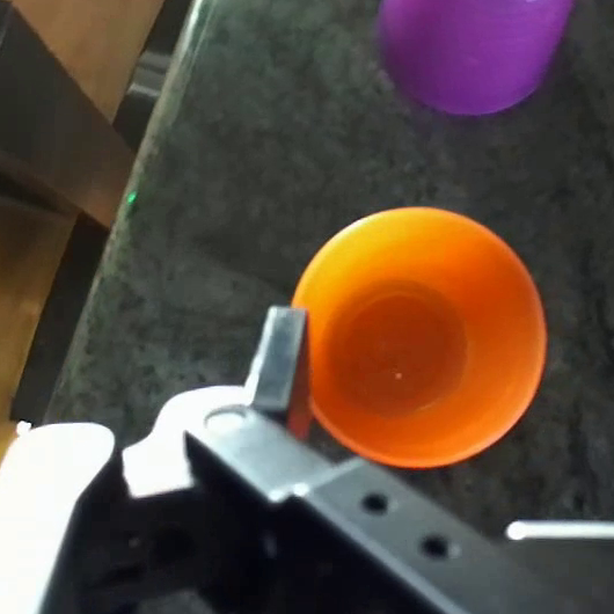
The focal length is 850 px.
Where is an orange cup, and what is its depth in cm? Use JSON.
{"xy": [418, 297], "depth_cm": 33.6}
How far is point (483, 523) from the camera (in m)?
0.33
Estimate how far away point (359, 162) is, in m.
0.35
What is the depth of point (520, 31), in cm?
29.0
